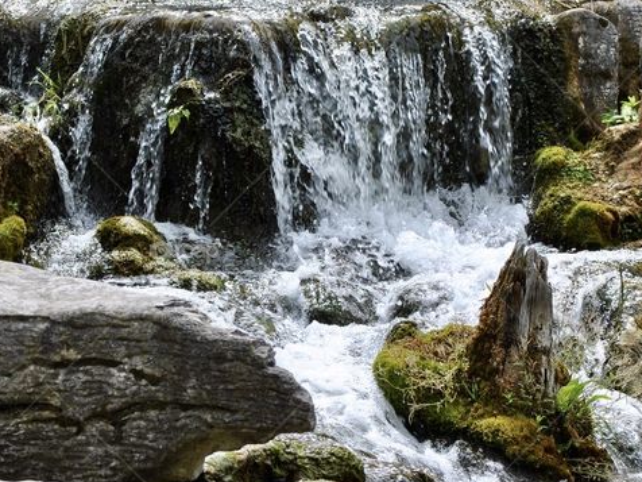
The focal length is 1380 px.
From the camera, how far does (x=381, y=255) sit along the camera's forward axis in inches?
549

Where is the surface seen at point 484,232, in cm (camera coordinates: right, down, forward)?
(175, -9, 1464)

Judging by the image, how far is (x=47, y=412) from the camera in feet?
24.2

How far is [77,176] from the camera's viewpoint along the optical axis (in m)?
14.4

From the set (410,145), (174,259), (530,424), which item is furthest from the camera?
(410,145)

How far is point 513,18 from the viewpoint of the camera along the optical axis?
16.2m

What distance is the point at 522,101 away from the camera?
15827mm

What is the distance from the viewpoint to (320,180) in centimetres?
1465

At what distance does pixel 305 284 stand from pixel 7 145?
10.4ft

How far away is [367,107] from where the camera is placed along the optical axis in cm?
1506

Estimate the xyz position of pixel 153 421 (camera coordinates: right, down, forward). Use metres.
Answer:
(-0.90, 0.98, 7.49)

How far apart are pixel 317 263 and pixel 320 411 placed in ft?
11.0

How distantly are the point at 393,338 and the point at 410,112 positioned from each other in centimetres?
458

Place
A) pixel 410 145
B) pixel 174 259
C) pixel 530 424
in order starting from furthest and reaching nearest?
pixel 410 145 → pixel 174 259 → pixel 530 424

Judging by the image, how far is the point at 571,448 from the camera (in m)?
9.99

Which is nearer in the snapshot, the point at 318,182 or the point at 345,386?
the point at 345,386

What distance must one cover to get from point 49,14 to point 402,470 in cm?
812

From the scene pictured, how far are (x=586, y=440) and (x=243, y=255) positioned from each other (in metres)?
4.71

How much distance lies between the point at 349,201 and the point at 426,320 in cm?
283

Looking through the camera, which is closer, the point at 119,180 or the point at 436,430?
the point at 436,430

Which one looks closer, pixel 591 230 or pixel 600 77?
pixel 591 230

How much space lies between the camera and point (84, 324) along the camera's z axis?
24.2ft

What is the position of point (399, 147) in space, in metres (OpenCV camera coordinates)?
(0.87, -1.03, 15.19)
